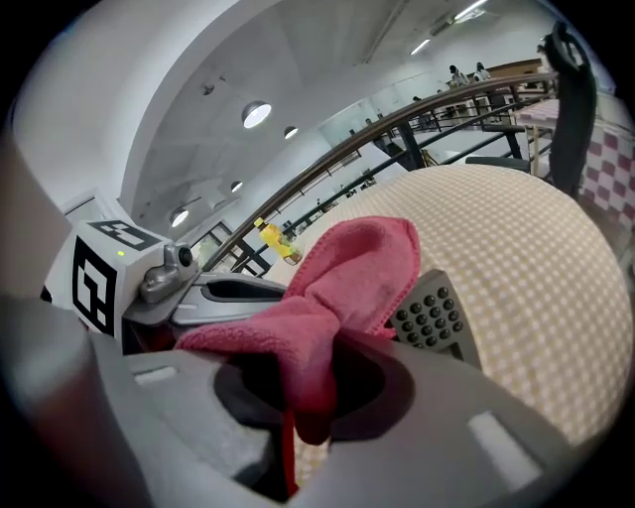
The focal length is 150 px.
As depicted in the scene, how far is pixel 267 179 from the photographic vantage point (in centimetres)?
624.9

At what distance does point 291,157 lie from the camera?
5921mm

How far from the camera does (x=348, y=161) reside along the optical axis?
626.9cm

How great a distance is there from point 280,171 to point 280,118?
2255mm

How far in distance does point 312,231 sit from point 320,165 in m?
0.42

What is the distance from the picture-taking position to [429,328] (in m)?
0.11

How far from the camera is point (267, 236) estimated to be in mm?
516

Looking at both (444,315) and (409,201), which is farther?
(409,201)

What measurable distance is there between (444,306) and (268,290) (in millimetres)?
162

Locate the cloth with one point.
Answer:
(348, 278)

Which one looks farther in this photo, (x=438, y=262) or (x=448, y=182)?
(x=448, y=182)

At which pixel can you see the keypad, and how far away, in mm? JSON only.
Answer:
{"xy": [429, 317], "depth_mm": 109}

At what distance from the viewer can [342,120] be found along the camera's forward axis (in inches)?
209.24

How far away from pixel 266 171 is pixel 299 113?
2791 millimetres

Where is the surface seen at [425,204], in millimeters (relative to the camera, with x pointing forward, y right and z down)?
(337, 282, -126)

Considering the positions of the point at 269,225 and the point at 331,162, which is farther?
the point at 331,162

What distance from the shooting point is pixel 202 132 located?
2.77 metres

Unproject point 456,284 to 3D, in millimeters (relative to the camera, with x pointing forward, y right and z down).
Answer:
(174, 207, 48)

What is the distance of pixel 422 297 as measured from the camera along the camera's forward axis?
114 mm
